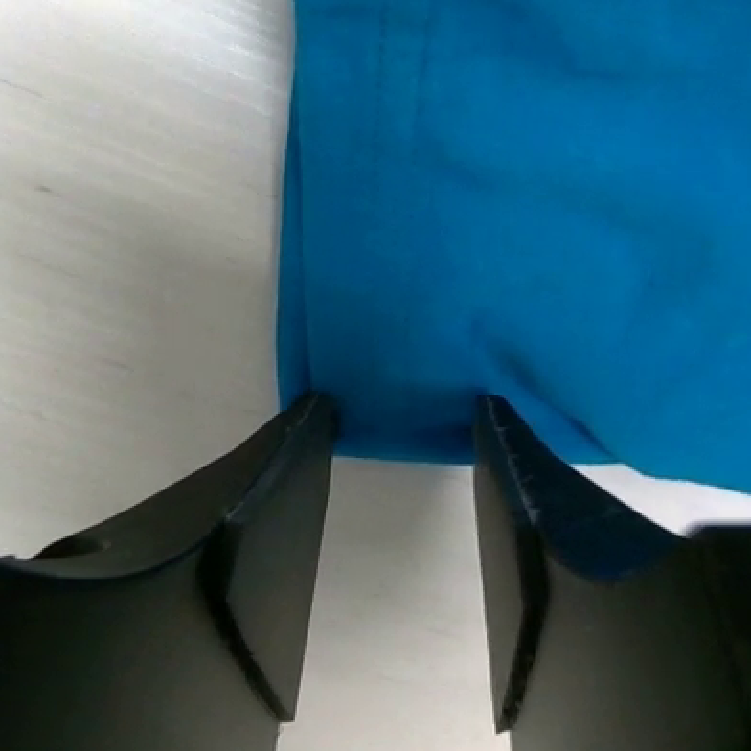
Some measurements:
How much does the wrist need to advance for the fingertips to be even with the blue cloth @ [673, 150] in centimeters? 3.0
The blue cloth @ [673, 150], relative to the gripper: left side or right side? right
